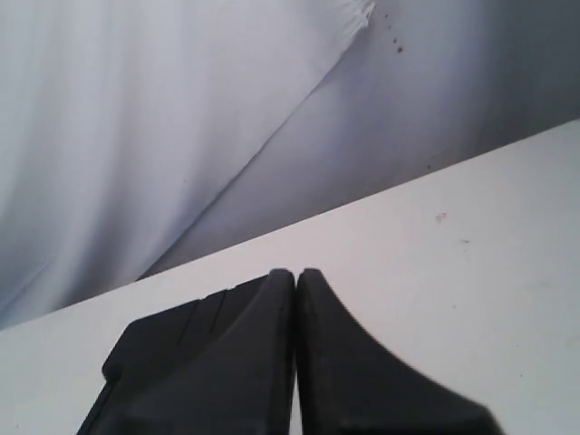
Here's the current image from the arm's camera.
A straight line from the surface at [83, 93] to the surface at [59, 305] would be 0.574 m long.
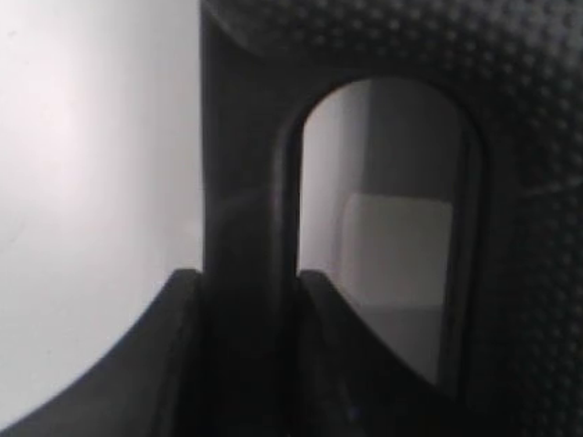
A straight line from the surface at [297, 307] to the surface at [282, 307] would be 0.003 m long.
